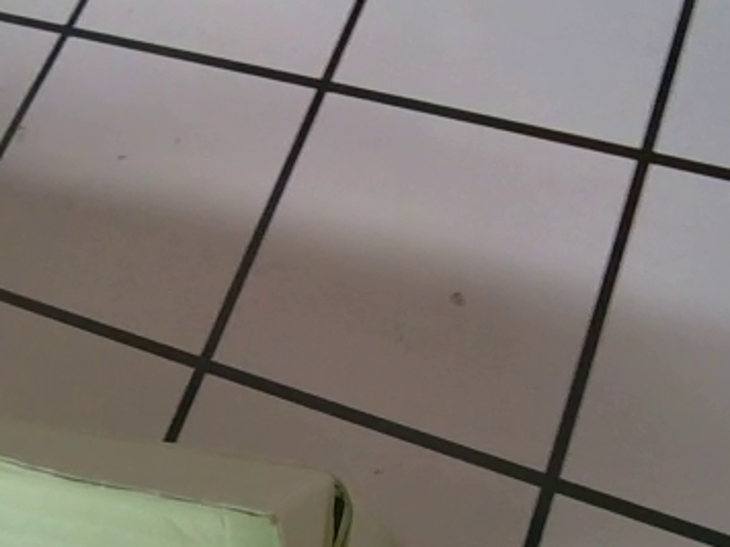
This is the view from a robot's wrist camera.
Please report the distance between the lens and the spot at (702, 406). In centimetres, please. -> 21.6 centimetres or so.
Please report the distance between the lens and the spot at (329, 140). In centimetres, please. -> 25.9 centimetres or so.
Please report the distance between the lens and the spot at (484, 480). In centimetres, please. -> 21.2 centimetres or so.
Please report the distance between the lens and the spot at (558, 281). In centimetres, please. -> 23.3 centimetres or so.
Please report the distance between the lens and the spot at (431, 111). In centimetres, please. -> 26.0 centimetres or so.
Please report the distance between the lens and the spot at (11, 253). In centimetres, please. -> 25.1 centimetres or so.
